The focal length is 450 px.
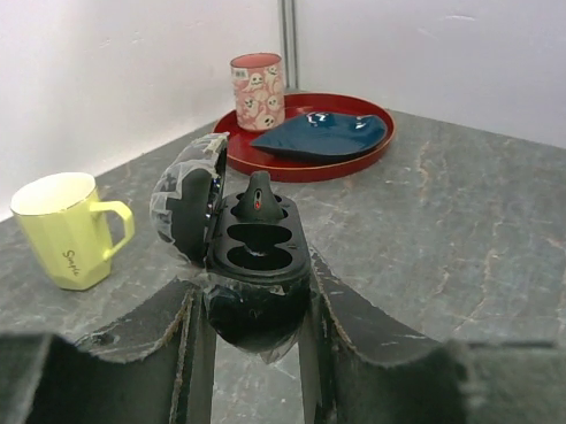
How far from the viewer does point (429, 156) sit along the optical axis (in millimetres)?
689

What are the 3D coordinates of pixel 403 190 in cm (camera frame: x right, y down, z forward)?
(16.3, -3.0, 61.9)

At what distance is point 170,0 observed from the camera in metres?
0.74

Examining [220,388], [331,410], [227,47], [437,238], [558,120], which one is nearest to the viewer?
[331,410]

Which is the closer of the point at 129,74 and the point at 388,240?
the point at 388,240

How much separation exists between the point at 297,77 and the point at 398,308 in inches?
27.65

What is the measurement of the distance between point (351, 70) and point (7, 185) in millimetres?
658

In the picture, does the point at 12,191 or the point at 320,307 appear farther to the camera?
the point at 12,191

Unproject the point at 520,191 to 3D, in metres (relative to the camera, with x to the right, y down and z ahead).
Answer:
(0.311, -0.027, 0.599)

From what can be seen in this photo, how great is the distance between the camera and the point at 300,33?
0.96 metres

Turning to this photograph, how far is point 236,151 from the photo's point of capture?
28.91 inches

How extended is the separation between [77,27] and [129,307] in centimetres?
43.4

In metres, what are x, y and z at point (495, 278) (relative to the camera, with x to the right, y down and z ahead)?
(0.218, 0.068, 0.471)

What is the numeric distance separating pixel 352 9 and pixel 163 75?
380 mm

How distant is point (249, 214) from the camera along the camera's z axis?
0.12 metres

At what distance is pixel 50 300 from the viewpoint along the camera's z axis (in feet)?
1.57

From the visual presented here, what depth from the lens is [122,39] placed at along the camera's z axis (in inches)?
27.48

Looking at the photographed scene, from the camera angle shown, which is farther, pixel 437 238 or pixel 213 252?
pixel 437 238

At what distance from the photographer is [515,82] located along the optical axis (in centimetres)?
71.9

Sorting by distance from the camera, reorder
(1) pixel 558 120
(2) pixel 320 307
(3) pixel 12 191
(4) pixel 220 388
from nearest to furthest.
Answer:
(2) pixel 320 307 → (4) pixel 220 388 → (3) pixel 12 191 → (1) pixel 558 120

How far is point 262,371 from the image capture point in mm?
394

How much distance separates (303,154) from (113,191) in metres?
0.29

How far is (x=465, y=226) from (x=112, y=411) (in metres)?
0.55
